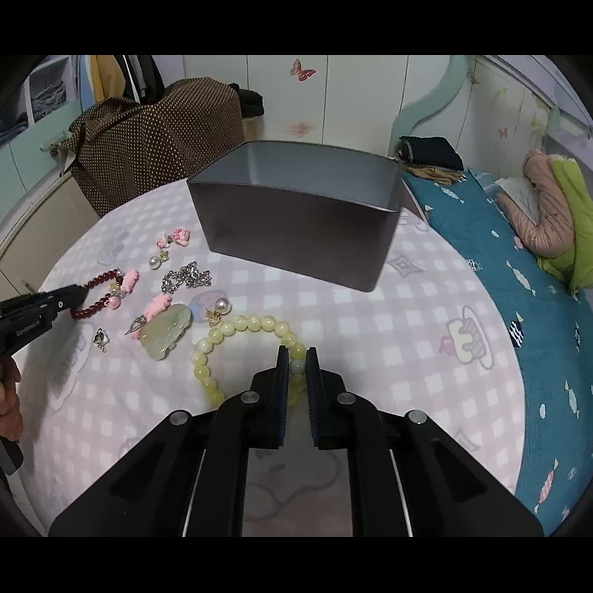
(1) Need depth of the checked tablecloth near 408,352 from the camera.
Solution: 132 millimeters
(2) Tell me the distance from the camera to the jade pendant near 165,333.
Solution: 136 millimeters
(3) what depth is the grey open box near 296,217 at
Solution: 130 millimeters
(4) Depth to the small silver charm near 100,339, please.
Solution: 137 millimeters
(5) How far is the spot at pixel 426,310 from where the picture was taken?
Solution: 149 millimeters
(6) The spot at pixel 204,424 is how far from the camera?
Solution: 64 millimeters
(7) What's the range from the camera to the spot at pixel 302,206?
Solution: 122 millimeters
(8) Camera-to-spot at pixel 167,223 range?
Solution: 221 millimeters
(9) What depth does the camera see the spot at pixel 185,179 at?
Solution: 284 millimeters
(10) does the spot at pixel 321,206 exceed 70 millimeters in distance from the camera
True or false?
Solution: true
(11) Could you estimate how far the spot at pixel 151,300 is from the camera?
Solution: 161 millimeters
